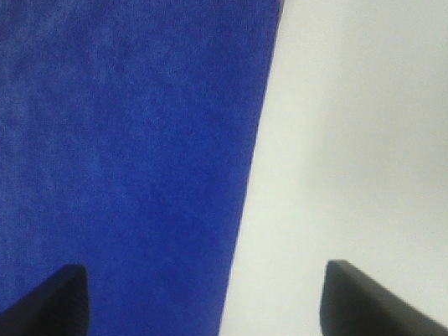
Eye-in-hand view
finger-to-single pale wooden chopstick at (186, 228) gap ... not visible
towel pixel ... (94, 157)
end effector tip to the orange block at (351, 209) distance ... no orange block in view
